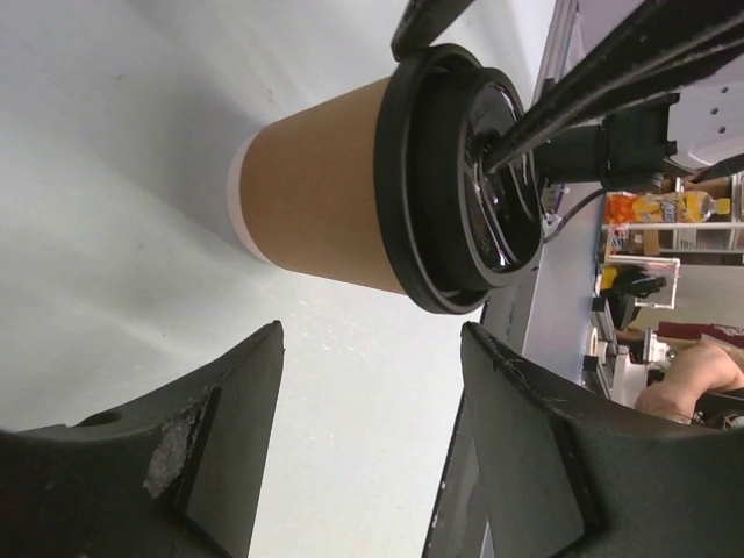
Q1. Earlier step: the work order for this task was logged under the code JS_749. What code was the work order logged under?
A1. The work order was logged under the code JS_749.

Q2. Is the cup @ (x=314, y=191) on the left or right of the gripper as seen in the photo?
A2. left

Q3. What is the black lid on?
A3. On the brown cup

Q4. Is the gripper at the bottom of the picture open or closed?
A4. The gripper is open.

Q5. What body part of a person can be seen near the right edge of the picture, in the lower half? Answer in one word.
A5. Arm

